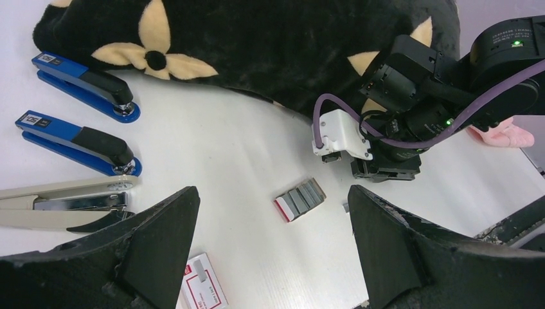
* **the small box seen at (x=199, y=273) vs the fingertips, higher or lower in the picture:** lower
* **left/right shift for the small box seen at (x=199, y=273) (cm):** 9.1 to the left
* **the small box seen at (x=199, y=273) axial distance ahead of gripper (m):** 0.022
